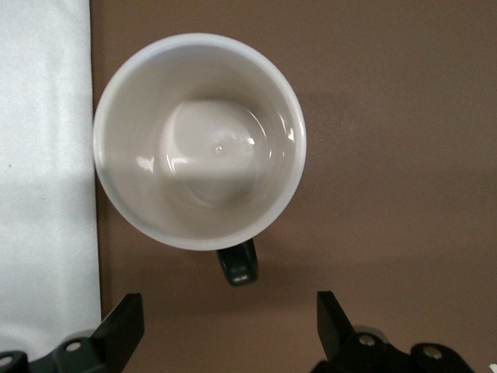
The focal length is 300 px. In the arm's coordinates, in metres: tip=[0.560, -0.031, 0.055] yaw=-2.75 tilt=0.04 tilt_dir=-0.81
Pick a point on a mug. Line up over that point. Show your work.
Mug: pixel (199, 139)
Where the gripper would land: (232, 286)
Error right in the image ~ -0.024 m
Error up in the image ~ 0.090 m
Image right, in the arm's axes = (cos(yaw), sin(yaw)) = (cos(-2.75), sin(-2.75)) = (-0.924, -0.382)
Image up, in the arm's axes = (-sin(yaw), cos(yaw)) = (0.382, -0.924)
Move = error right * image right + error up * image up = -0.024 * (-0.924, -0.382) + 0.090 * (0.382, -0.924) = (0.057, -0.074) m
Target = tip + move = (0.560, -0.031) + (0.057, -0.074) = (0.617, -0.105) m
Length of the move = sqrt(0.057**2 + (-0.074)**2) = 0.093 m
Lined up before moving (within 0.02 m)? 0.093 >= 0.02, so no
